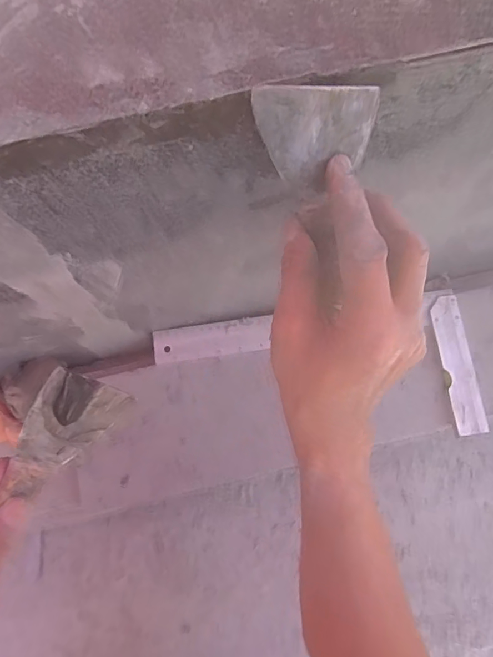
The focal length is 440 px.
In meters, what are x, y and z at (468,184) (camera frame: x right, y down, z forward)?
(0.175, -0.114, 0.348)

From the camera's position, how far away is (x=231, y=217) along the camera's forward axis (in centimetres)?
31.9

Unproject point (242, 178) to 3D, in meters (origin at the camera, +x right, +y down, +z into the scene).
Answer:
(-0.003, -0.094, 0.276)

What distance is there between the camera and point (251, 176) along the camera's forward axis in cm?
27.5

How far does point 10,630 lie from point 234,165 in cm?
59.6

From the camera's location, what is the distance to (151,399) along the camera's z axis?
0.504 m

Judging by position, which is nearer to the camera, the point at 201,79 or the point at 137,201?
the point at 201,79

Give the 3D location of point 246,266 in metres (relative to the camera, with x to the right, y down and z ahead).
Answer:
(0.000, -0.056, 0.394)

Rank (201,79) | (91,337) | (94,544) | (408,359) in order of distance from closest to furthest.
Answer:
(201,79)
(408,359)
(91,337)
(94,544)

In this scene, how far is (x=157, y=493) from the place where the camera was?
0.489m

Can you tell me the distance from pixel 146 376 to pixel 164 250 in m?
0.210

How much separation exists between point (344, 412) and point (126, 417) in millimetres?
309

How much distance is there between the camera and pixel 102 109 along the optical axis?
21.1 centimetres

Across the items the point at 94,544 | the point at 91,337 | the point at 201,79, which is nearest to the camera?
the point at 201,79

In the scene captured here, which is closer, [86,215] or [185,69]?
[185,69]

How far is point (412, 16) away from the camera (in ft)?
0.732

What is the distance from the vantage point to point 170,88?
0.695ft

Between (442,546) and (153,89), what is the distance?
573mm

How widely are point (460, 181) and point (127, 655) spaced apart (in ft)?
1.994

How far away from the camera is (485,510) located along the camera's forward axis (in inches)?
21.59

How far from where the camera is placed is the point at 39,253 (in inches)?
11.97

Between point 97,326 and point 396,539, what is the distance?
436 mm

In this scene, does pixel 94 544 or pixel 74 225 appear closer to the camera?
pixel 74 225
